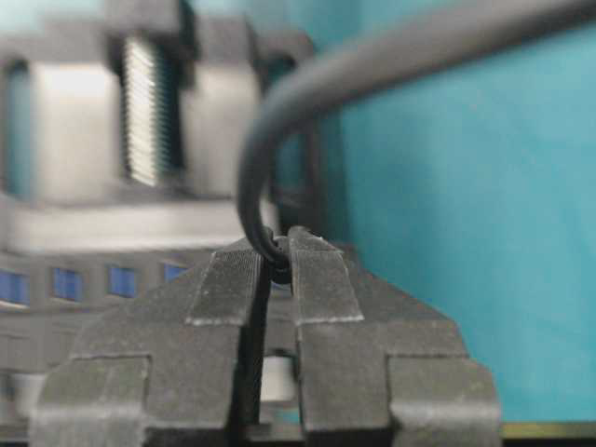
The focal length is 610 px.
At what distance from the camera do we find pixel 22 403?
0.229 metres

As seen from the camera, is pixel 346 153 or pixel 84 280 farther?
pixel 346 153

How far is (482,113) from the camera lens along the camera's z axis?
0.323 meters

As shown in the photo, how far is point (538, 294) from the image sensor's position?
313 mm

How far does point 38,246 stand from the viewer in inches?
9.33

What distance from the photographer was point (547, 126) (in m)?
0.326

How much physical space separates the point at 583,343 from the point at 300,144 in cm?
17.8

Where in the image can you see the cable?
(279, 130)

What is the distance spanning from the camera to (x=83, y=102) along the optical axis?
271mm

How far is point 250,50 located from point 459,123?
11.7 centimetres

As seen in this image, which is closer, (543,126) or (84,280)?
(84,280)

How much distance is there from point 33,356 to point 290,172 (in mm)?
146

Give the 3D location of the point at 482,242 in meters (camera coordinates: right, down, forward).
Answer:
(0.098, 0.006, 0.314)

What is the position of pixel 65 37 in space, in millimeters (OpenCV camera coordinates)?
(-105, -89, 277)

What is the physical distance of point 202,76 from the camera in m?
0.280

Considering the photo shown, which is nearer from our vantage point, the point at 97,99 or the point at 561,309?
the point at 97,99

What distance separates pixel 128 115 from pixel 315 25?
4.32 inches

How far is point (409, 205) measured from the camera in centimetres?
31.2
